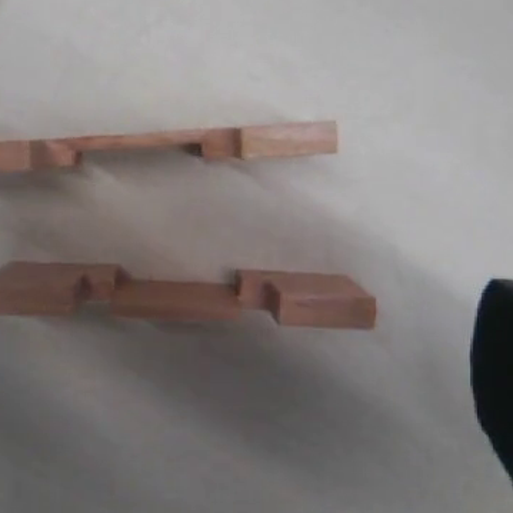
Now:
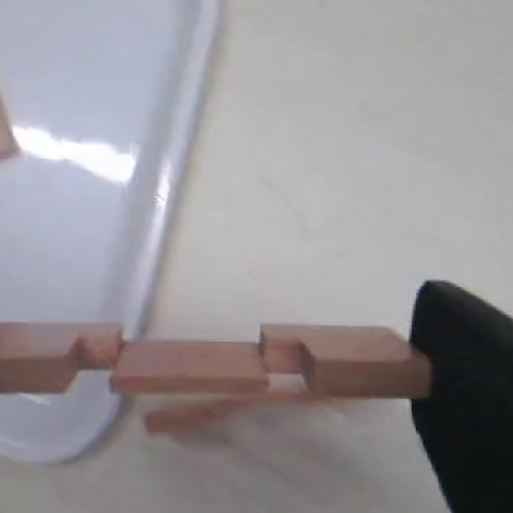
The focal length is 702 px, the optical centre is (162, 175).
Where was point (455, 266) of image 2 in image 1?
[488, 6]
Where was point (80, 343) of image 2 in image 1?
moved
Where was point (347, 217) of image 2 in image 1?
out of view
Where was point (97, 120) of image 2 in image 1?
out of view
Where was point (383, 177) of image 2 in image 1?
out of view
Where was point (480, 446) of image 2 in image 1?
on the gripper
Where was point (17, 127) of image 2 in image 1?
out of view
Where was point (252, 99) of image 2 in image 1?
out of view
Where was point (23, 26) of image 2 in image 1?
out of view
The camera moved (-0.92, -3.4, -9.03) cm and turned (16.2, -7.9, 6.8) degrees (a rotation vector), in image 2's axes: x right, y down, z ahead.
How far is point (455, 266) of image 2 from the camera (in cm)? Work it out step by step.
Same point in image 1: (488, 6)
Lens distortion: small
Without the rotation = (488, 6) rotated by (-16.2, 7.9, -6.8) degrees = (588, 158)
Shift in x = 588 - 455 = 133 px
Pixels from centre = 588 - 162 = 426 px
Depth = (focal length * move right - pixels from centre * move ahead) / shift = (702 * (-0.92) - 426 * (-9.03)) / 133 = (-645.84 - (-3846.78)) / 133 = 3200.94 / 133 = 24.1 cm
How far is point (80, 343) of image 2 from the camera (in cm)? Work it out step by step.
Same point in image 1: it moved, so can't triangulate
Depth by eye: about 11.7 cm
